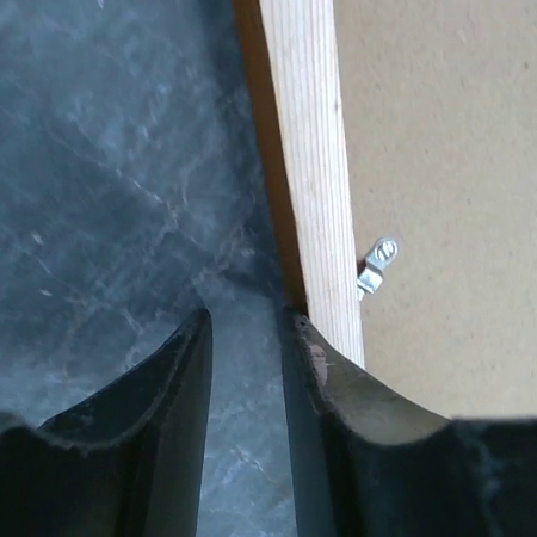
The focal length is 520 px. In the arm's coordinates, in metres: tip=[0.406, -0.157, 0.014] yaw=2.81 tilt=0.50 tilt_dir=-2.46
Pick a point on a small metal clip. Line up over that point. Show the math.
Small metal clip: pixel (382, 253)
Spot straight below the gripper: (240, 308)
Error right in the picture ≈ 0.044 m
Error up in the picture ≈ 0.013 m
Picture right, in the arm's axes = (cos(yaw), sin(yaw)) = (cos(2.81), sin(2.81)) = (-0.946, 0.326)
Picture up, in the arm's axes = (-sin(yaw), cos(yaw)) = (-0.326, -0.946)
Move = error right × picture right + error up × picture up = 0.044 × (-0.946, 0.326) + 0.013 × (-0.326, -0.946) = (-0.046, 0.002) m
Goal = tip + move = (0.406, -0.157) + (-0.046, 0.002) = (0.360, -0.155) m
Distance to move = √((-0.046)² + 0.002²) = 0.046 m
Lined up already (within 0.02 m)? 0.046 ≥ 0.02, so no
